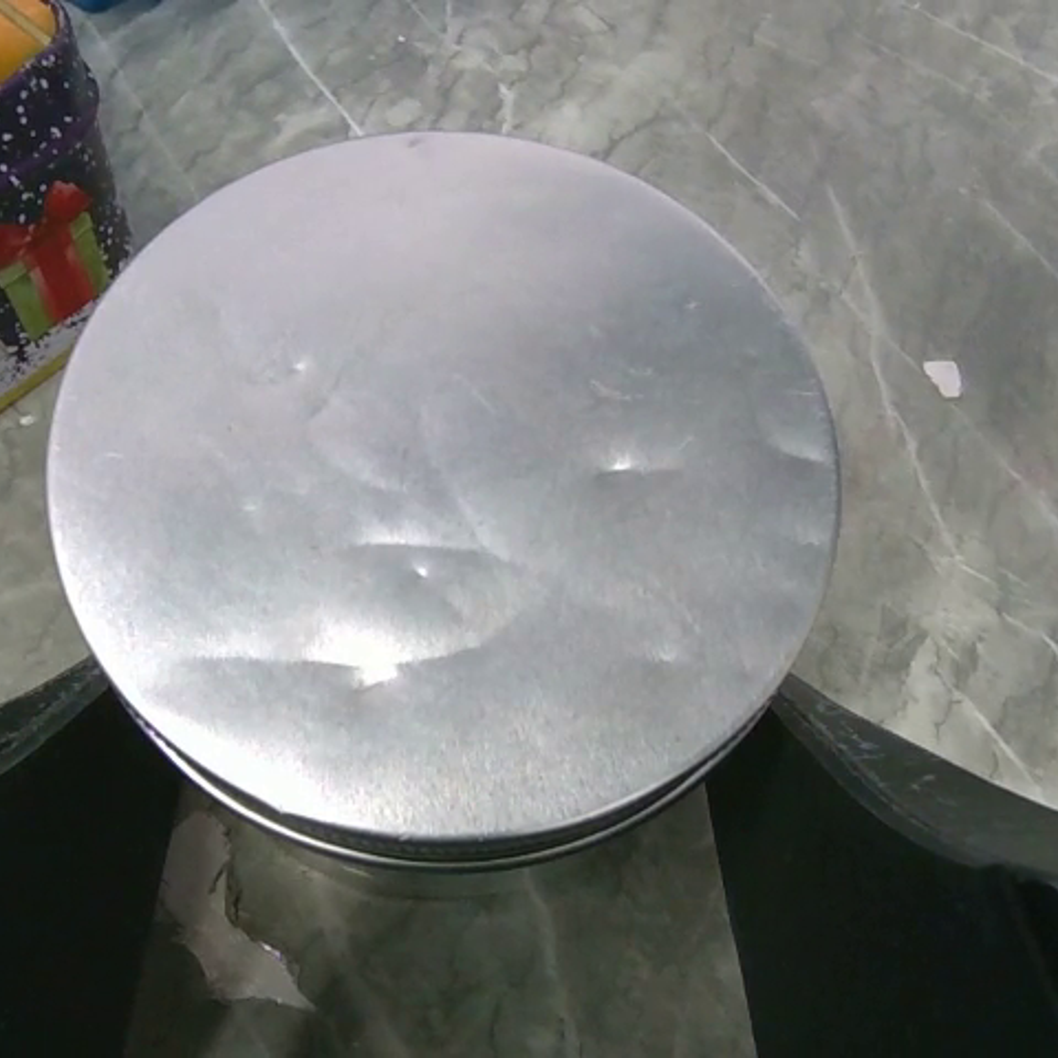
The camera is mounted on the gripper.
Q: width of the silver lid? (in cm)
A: around 7.8 cm
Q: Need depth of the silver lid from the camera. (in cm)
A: around 9.6 cm
